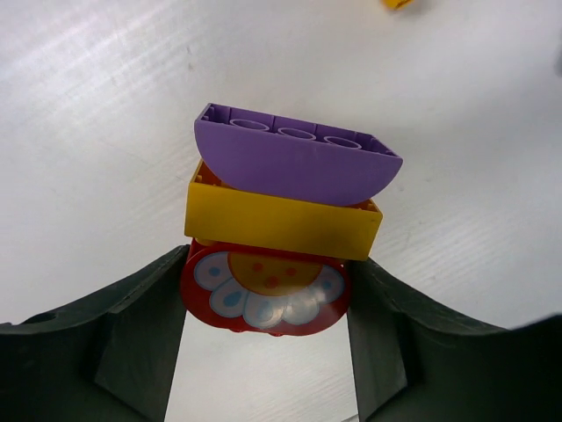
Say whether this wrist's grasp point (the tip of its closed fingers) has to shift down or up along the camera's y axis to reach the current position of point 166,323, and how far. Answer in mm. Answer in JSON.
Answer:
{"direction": "down", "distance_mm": 18}

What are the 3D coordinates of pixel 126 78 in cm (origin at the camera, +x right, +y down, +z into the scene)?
(-7.6, -6.9, 17.1)

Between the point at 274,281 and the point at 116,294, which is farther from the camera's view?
the point at 274,281

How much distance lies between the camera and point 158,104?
0.577 feet

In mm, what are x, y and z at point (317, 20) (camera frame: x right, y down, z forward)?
(20, -98, 170)

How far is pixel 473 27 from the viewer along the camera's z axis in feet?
0.581

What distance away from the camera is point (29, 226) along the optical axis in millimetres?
190

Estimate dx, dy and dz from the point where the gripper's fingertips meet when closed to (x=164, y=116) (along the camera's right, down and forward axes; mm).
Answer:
(-53, -69, 28)

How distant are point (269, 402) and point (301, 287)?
165 millimetres

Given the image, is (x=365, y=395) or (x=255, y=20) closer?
(x=365, y=395)

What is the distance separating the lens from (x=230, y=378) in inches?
9.25

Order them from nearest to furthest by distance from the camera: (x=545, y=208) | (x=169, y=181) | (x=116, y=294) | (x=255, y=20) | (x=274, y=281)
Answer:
(x=116, y=294)
(x=274, y=281)
(x=255, y=20)
(x=169, y=181)
(x=545, y=208)

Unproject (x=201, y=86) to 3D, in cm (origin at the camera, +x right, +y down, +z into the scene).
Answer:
(-3.9, -6.6, 17.5)

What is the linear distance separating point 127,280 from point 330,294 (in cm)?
6.8

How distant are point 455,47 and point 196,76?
0.448ft

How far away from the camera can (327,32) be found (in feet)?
0.564

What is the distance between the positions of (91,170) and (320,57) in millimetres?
135

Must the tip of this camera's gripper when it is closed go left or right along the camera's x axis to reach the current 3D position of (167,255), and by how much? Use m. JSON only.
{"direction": "left", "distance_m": 0.037}

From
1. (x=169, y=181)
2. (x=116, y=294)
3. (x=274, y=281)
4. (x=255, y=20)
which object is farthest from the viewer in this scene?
(x=169, y=181)

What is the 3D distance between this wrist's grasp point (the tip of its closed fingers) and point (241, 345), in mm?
105

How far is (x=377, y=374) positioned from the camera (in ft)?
0.306

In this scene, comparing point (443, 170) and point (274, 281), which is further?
point (443, 170)

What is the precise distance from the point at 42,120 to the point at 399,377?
0.196m

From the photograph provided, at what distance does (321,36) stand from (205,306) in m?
0.141

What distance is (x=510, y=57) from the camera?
7.22 inches

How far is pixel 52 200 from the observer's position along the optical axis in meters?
0.186

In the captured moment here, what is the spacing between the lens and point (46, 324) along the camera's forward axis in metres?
0.066
